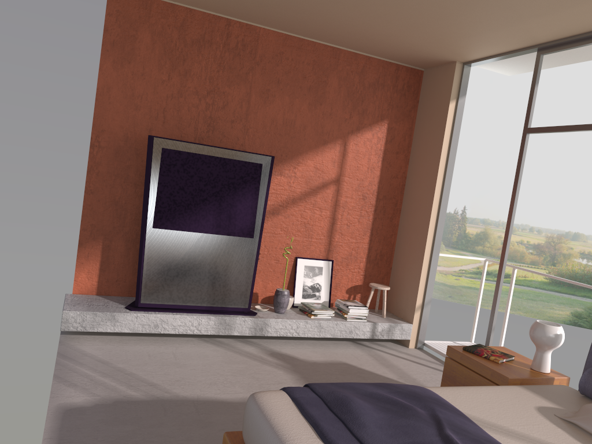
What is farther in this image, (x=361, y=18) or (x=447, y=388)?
(x=361, y=18)

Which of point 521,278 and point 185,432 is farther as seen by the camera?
point 521,278

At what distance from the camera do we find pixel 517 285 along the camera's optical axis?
21019 millimetres

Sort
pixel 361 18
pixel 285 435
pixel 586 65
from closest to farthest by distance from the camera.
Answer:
pixel 285 435 < pixel 361 18 < pixel 586 65

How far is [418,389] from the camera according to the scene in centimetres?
282

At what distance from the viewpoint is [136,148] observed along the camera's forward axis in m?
4.93

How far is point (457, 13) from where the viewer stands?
13.6 ft

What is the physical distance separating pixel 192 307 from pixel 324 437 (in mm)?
2907

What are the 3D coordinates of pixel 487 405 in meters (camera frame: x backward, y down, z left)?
(-2.79, 1.00, -1.04)

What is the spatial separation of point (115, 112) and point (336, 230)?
2635 mm

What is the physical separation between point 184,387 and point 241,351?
1.02 m

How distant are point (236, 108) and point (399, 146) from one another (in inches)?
78.5

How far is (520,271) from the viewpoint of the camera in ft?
68.8

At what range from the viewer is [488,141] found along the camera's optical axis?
21.2m

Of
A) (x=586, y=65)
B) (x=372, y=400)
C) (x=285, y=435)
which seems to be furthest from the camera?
(x=586, y=65)

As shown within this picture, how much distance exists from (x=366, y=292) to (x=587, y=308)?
58.9 feet

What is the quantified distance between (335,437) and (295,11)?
3770 mm

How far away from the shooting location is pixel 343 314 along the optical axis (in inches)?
215

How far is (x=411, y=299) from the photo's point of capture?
226 inches

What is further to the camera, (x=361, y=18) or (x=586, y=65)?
(x=586, y=65)

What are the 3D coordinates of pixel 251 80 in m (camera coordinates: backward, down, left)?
(-5.26, -1.45, 0.46)

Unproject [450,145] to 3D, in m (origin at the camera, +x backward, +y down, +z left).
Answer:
(-5.55, -0.83, -1.67)

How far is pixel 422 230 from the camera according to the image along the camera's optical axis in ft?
18.7
